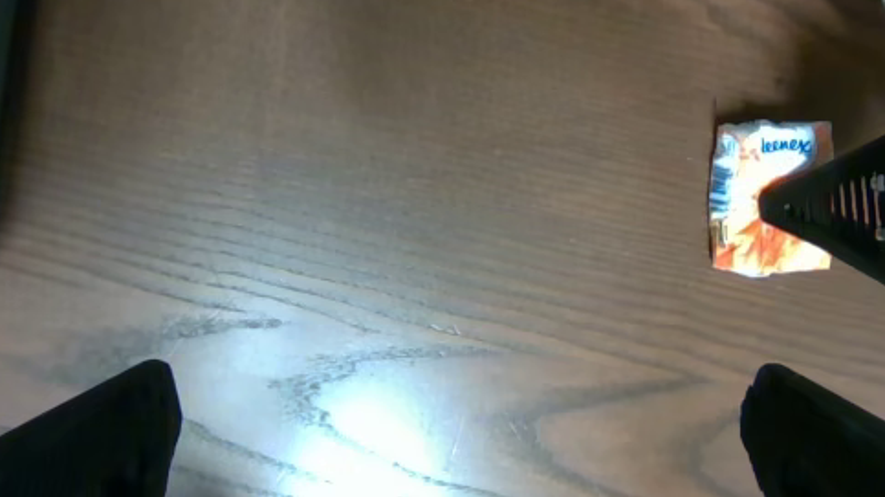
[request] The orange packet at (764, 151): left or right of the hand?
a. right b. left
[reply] a
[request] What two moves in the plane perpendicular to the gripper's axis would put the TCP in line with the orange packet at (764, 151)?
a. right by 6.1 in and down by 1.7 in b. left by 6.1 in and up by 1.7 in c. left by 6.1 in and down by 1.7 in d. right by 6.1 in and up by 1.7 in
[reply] a
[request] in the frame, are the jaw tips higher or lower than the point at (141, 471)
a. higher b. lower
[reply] a
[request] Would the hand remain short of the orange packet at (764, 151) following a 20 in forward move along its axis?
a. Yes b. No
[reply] b
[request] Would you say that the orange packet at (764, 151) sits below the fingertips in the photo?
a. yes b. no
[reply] b
